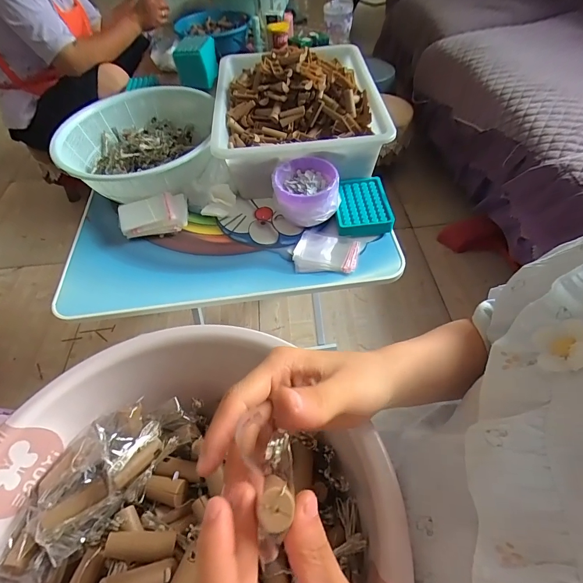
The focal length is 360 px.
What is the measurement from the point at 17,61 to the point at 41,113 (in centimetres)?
14.3

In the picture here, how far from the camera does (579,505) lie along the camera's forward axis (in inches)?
6.88

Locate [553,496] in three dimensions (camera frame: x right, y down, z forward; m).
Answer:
(0.135, 0.106, 0.185)

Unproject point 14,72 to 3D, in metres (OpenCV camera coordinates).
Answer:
(-0.845, -0.669, 1.099)

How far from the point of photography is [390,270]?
595 mm

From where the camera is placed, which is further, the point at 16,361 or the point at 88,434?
the point at 16,361

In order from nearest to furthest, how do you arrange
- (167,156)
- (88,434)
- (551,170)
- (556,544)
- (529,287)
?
(556,544), (529,287), (88,434), (167,156), (551,170)

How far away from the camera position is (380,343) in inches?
42.98

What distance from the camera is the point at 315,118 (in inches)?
27.17

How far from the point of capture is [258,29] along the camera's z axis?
1.134m

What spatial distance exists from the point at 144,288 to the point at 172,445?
33.1 cm

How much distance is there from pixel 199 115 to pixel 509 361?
78.6 cm

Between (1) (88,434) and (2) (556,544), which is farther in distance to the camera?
(1) (88,434)

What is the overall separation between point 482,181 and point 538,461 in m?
1.209

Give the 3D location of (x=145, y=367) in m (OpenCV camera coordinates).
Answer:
(-0.145, 0.075, 0.356)

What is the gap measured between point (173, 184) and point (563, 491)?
0.664 meters

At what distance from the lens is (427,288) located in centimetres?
115.0

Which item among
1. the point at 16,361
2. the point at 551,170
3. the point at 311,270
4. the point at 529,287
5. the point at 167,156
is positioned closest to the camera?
the point at 529,287

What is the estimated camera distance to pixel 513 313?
29.4cm

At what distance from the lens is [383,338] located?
3.602ft

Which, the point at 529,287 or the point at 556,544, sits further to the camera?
the point at 529,287

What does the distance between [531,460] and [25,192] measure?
5.734ft

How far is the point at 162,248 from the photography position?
63.9cm
